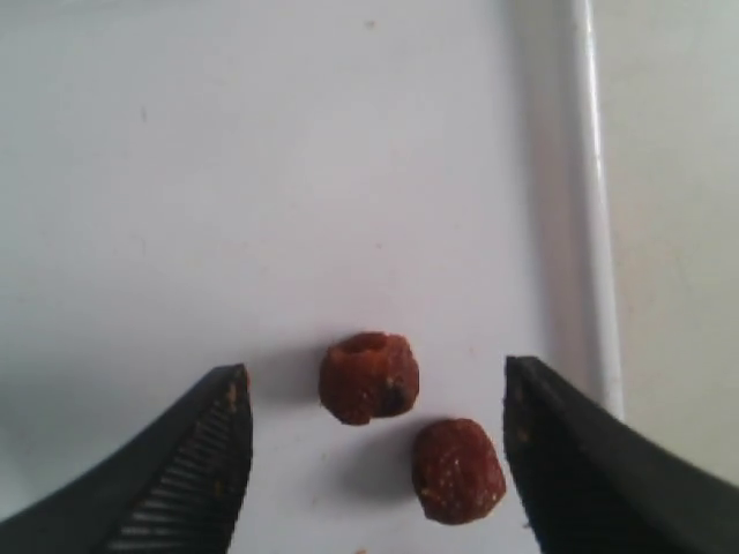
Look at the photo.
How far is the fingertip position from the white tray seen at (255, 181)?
2.6 inches
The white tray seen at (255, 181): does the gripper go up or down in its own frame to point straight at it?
up
